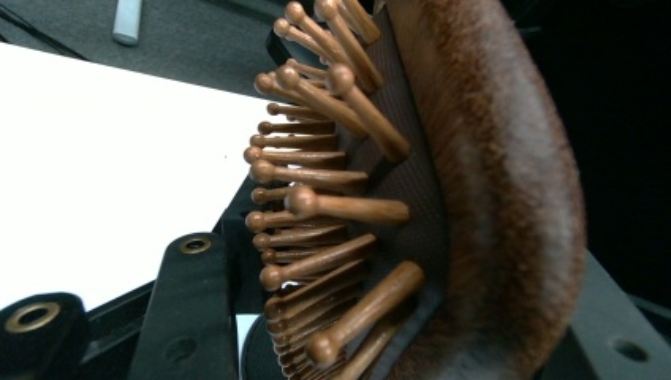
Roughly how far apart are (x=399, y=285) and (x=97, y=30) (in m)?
1.42

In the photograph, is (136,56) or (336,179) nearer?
(336,179)

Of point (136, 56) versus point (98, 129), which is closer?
point (98, 129)

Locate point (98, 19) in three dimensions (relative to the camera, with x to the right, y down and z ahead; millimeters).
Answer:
(-790, -568, 1136)

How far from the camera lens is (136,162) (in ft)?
0.79

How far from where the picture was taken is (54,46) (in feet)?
3.29

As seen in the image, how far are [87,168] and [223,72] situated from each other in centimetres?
121.1

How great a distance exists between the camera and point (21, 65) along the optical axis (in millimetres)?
253

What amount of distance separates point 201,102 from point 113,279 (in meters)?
0.18

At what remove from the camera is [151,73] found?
1.14 meters

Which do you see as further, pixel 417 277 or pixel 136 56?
pixel 136 56

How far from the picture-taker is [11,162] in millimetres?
201

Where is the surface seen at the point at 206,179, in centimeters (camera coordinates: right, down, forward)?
(-9.9, -0.8, 26.2)

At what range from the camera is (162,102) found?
0.970 ft

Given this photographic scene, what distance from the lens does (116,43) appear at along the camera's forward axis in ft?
3.69

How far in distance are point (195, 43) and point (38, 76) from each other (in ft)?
3.96

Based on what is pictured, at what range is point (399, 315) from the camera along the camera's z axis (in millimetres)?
65
